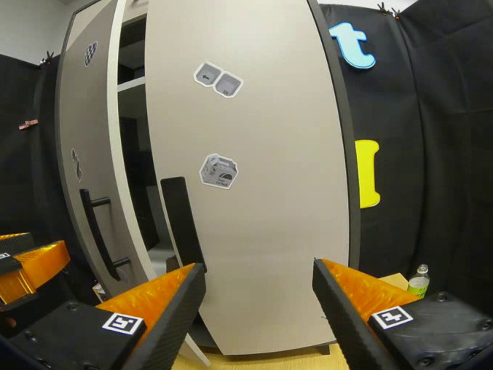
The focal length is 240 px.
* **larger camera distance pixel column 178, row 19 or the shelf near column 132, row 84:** shelf near column 132, row 84
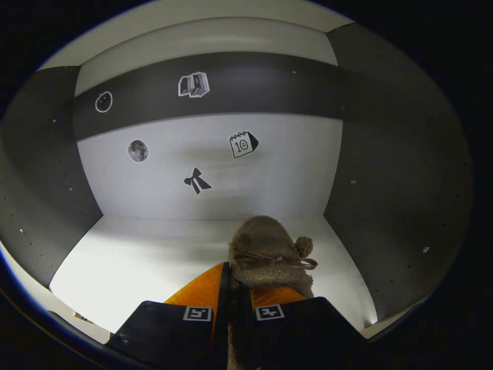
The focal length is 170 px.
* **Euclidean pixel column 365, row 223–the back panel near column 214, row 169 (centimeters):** 24.8
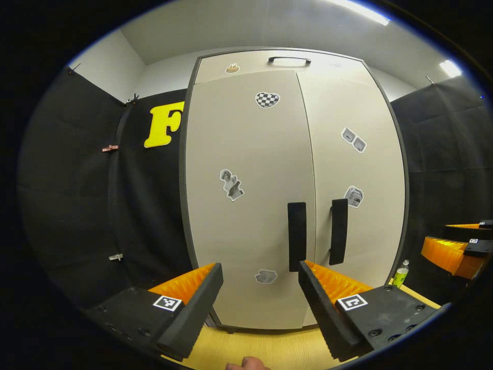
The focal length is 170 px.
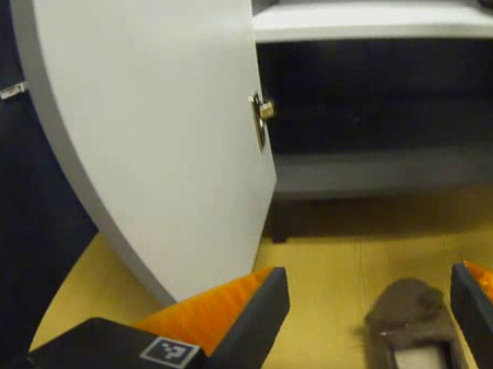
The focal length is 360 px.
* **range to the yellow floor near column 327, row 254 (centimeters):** 46.1
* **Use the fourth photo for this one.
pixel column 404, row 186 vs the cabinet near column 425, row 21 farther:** pixel column 404, row 186
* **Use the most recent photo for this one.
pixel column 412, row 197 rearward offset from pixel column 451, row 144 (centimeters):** 10.1
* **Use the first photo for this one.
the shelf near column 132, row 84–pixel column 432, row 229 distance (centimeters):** 132.1
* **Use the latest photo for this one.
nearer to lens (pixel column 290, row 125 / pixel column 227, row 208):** pixel column 227, row 208
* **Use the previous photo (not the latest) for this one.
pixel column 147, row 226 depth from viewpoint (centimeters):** 86.0
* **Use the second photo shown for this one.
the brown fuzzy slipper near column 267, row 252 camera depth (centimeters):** 11.9
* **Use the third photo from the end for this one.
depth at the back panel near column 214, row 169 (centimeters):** 25.6
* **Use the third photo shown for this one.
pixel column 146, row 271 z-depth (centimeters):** 79.7
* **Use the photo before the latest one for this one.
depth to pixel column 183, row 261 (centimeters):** 88.0
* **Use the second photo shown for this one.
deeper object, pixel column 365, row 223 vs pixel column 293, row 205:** pixel column 293, row 205
